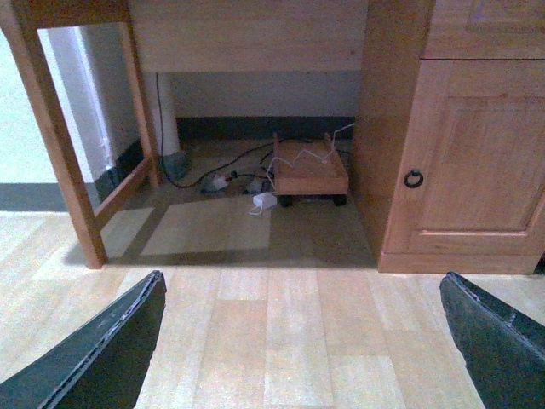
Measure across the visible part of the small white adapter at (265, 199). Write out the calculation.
Physical span ≈ 7.8 cm
Opposite edges: (254, 204), (275, 196)
Span in pixels = √((275 - 254)² + (204 - 196)²) = 22 px
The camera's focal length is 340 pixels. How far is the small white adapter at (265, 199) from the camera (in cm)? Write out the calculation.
Depth = focal length · physical span / span in pixels = 340 · 7.8 / 22 = 120.5 cm
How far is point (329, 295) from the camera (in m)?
0.828
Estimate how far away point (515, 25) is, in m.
0.608
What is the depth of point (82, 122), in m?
1.010
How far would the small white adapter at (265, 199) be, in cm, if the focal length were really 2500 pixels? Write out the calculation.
Depth = focal length · physical span / span in pixels = 2500 · 7.8 / 22 = 886.4 cm
